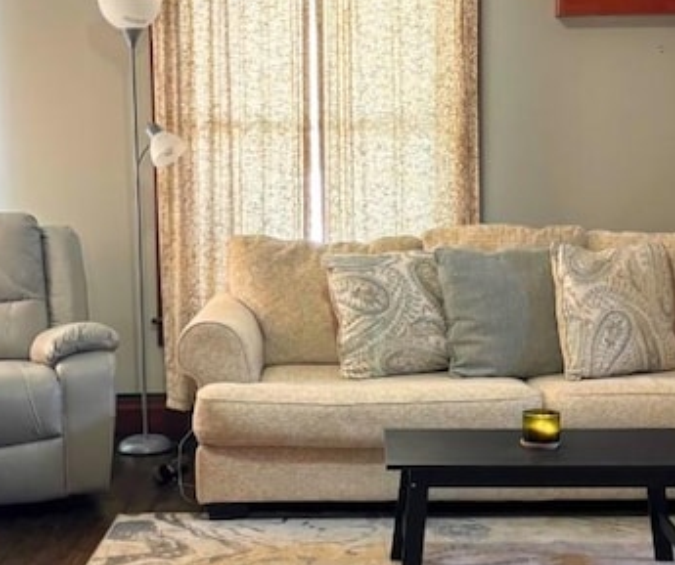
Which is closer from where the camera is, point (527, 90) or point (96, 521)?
point (96, 521)

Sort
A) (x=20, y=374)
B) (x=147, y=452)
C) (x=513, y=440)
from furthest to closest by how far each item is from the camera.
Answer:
1. (x=147, y=452)
2. (x=20, y=374)
3. (x=513, y=440)

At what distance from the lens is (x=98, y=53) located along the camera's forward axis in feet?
17.4

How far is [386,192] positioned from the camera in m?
5.26

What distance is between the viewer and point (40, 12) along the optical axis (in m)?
5.30

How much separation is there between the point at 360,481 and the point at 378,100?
1.74m

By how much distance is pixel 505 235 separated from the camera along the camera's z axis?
189 inches

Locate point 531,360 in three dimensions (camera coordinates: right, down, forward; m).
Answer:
(0.66, 0.26, 4.42)

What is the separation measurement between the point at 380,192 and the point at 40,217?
4.58 ft

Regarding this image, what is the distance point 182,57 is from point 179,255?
784 millimetres

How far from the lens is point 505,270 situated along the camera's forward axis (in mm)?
4528

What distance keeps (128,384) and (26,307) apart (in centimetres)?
79

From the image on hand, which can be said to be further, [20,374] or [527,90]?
[527,90]

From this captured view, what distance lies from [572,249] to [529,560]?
1.23 meters

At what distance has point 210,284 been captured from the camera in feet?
17.4

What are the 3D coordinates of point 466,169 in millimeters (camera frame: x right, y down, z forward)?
(516, -453, 5235)

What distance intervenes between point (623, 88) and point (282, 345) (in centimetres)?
178

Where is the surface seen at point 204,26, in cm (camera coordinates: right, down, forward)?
(-53, -101, 522)

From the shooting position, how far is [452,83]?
206 inches

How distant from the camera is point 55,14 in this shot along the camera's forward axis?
17.4ft

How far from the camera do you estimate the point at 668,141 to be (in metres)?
5.30

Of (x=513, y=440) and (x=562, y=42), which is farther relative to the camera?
(x=562, y=42)

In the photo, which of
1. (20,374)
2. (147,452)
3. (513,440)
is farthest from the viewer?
(147,452)
